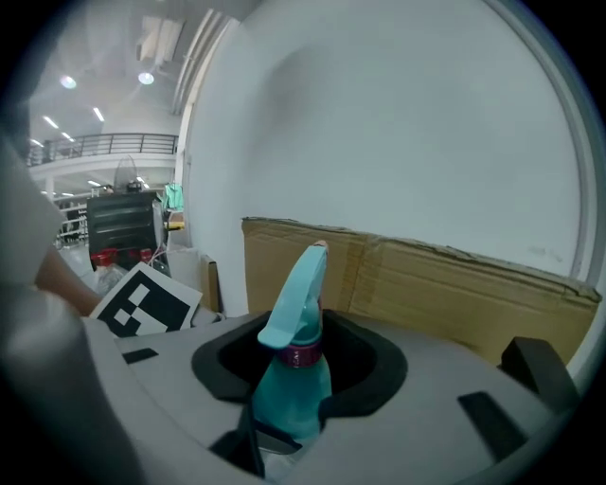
(1) Estimate how far from the lens the spot at pixel (268,306) is. (in cm) Answer in a sentence.
Solution: The distance from the camera to the spot at pixel (268,306) is 32.0 centimeters.
(2) How far is the purple collar at (301,356) away from the spot at pixel (268,306) (cm)? Answer in a sentence.
Solution: The distance separating the purple collar at (301,356) and the spot at pixel (268,306) is roughly 27.2 centimeters.
(3) Between the spot at pixel (379,234) and the spot at pixel (190,159), how far is it (cm)? Answer in a sentence.
Solution: Going straight from the spot at pixel (190,159) to the spot at pixel (379,234) covers 175.3 centimeters.
(4) How far away from the viewer does the spot at pixel (190,159) sit (cm)? Answer in a sentence.
Solution: From the look of it, the spot at pixel (190,159) is 111.8 centimeters from the camera.
(5) Between the purple collar at (301,356) and the spot at pixel (397,195), which is at greater depth? Answer in a sentence.
Solution: Between the purple collar at (301,356) and the spot at pixel (397,195), the greater distance from the camera belongs to the spot at pixel (397,195).
(6) What's the depth of the spot at pixel (303,190) in this frame (cm)? Answer in a sentence.
Solution: The image puts the spot at pixel (303,190) at a depth of 22.9 centimeters.
(7) depth of the spot at pixel (226,159)
(in cm) Answer in a sentence.
Solution: Along the camera's viewing axis, the spot at pixel (226,159) is 44.2 centimeters out.
(8) What depth would a depth sensor at the camera report for the spot at pixel (220,117) (cm)? Answer in a sentence.
Solution: From where the picture was taken, the spot at pixel (220,117) is about 49.4 centimeters away.
